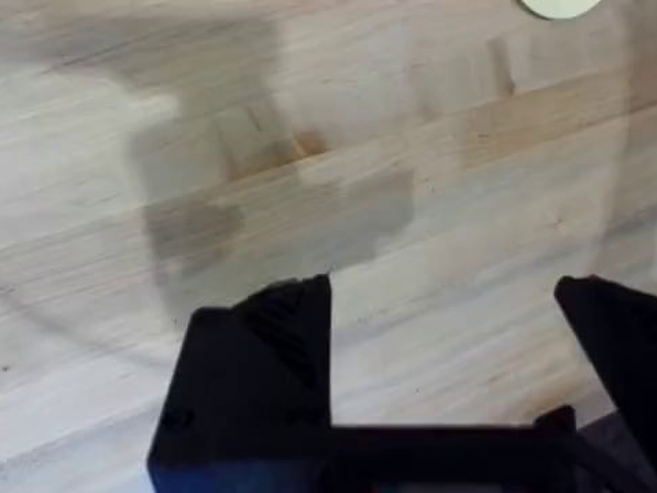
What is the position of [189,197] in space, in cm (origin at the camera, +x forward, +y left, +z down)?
(34.1, 9.5, -3.3)

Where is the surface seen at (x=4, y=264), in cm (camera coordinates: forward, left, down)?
(31.5, 20.4, 1.2)

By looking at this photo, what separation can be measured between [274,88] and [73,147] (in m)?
0.133

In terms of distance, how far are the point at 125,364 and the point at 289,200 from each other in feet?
0.544

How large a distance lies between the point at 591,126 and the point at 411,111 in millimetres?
177

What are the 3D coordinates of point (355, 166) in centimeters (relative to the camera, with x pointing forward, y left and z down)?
(37.4, -2.0, -6.0)

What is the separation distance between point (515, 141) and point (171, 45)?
274 mm

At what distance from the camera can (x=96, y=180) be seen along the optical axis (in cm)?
32.0

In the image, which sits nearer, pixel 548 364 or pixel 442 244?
pixel 442 244

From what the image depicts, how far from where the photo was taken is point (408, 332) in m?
0.427

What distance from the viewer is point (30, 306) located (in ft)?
1.069

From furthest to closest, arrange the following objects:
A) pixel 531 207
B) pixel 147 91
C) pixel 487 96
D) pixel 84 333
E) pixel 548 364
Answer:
pixel 548 364, pixel 531 207, pixel 487 96, pixel 84 333, pixel 147 91

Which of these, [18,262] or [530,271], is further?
[530,271]

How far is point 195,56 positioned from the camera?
1.051 ft

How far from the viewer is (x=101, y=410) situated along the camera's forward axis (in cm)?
35.8

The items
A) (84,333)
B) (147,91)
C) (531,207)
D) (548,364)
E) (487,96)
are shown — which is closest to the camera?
(147,91)

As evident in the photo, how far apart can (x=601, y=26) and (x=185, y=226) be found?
1.219 ft

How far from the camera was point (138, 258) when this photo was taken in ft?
1.116

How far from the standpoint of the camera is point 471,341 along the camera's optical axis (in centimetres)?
45.1

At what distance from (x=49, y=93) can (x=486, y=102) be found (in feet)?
1.011

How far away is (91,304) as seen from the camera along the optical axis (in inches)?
13.29

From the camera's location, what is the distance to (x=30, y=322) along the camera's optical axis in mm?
328

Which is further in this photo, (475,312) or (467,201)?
(475,312)
